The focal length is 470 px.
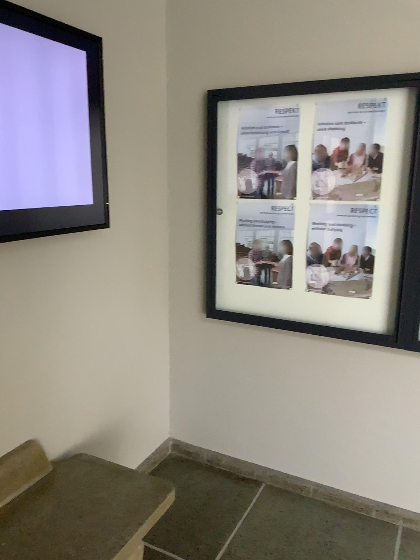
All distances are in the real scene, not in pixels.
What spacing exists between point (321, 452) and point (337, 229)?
1.13m

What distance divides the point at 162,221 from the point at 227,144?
52 cm

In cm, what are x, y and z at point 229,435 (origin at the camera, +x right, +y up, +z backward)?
(11, -89, -258)

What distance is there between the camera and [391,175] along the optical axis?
195 centimetres

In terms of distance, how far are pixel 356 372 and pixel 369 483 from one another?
1.87 feet

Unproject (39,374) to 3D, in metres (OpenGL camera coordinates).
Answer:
(-0.66, -0.39, -1.81)

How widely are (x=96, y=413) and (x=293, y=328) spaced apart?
3.33 ft

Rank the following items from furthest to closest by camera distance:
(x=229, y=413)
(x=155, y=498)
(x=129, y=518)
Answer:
(x=229, y=413), (x=155, y=498), (x=129, y=518)

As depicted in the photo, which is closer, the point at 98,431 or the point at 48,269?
the point at 48,269

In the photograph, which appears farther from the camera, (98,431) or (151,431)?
(151,431)

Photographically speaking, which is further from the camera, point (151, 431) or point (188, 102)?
point (151, 431)

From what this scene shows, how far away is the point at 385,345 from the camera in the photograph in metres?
2.09

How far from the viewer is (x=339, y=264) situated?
2.13 meters

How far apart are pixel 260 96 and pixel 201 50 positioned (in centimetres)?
39

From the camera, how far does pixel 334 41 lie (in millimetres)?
1957

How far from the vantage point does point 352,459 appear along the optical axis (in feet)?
7.48

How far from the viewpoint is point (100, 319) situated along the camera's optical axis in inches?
83.5

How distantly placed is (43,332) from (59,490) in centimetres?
58

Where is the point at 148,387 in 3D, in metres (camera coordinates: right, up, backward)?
(-0.33, -0.62, -2.54)

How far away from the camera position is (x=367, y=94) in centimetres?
193

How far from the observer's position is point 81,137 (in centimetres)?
177

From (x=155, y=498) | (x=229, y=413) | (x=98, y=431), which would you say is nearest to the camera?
(x=155, y=498)

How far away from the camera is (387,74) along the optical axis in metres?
1.88
